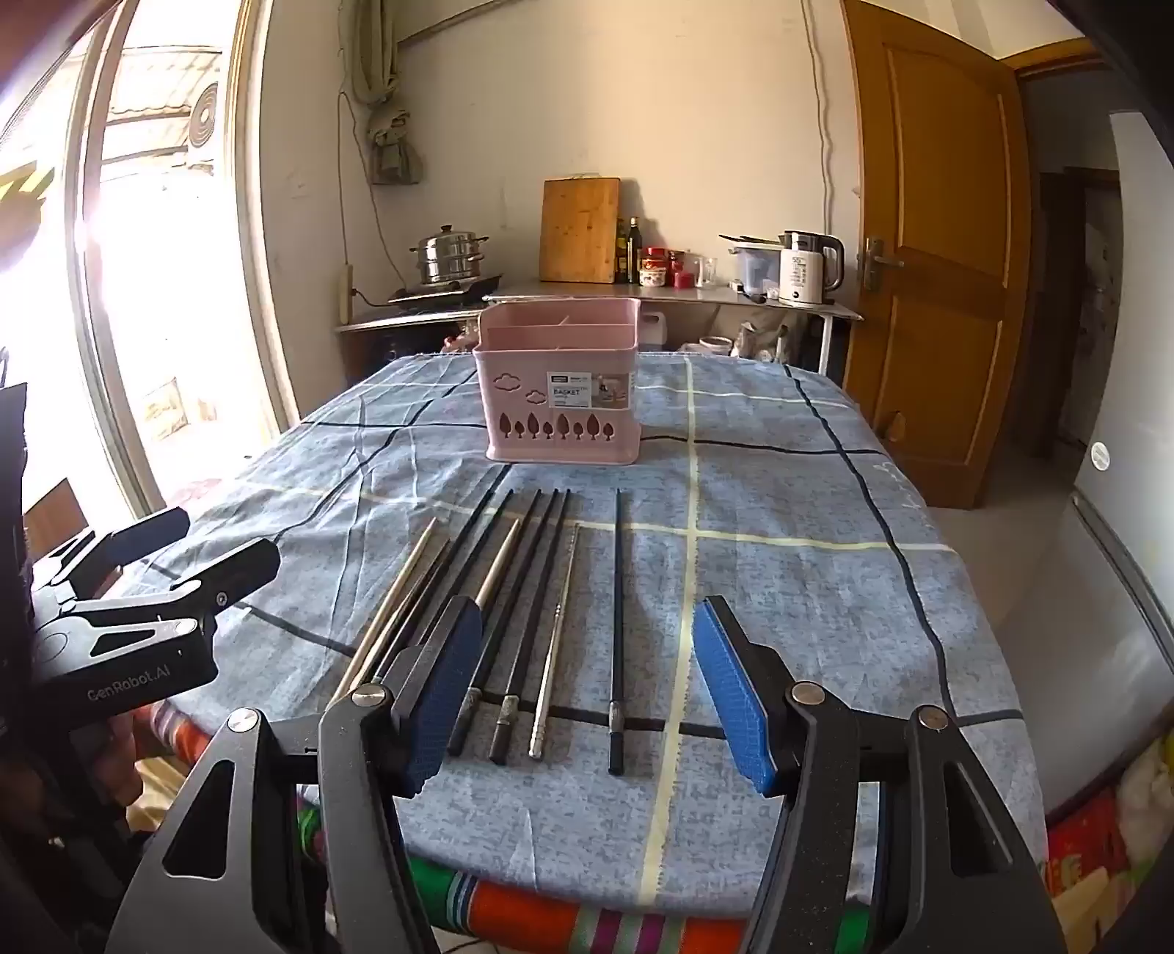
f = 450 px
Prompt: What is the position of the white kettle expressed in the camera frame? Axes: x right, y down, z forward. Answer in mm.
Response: (656, -641, 1111)

